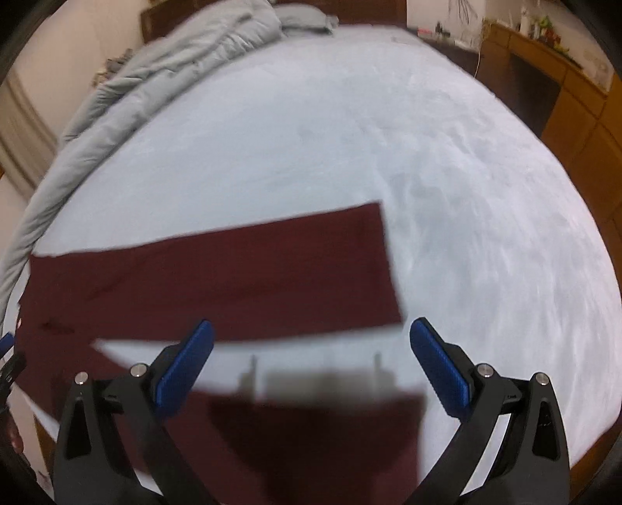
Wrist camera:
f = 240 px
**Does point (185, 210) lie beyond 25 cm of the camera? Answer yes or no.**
Yes.

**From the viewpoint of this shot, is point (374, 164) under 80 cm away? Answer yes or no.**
Yes.

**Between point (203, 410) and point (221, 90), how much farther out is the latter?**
37.4 cm.

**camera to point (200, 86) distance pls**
62.5 cm.

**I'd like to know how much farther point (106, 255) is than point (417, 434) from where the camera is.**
14.2 cm.

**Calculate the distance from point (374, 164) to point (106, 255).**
46.3 cm.

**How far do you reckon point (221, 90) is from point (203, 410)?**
77.7 cm.

